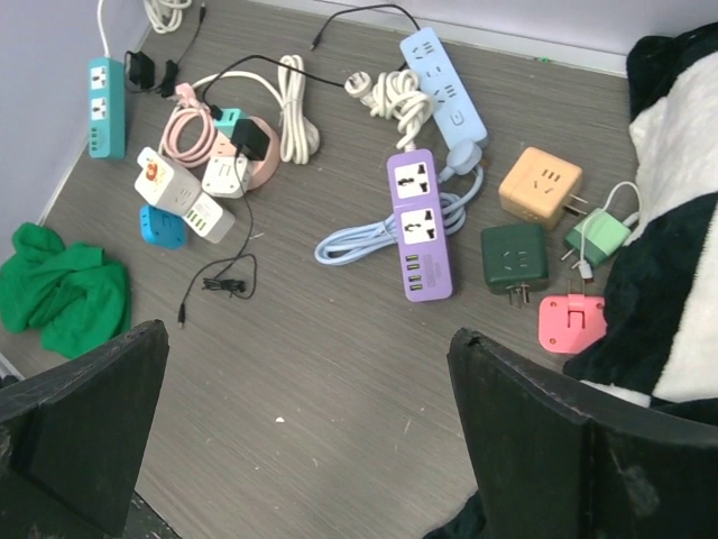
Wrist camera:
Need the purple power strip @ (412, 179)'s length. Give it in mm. 158mm
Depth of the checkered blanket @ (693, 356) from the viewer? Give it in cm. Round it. 29cm
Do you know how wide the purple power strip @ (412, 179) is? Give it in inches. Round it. 2in
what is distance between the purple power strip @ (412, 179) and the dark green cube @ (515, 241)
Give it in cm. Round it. 12cm
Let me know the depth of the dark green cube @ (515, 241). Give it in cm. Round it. 46cm
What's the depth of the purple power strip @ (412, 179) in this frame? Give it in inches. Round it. 20in
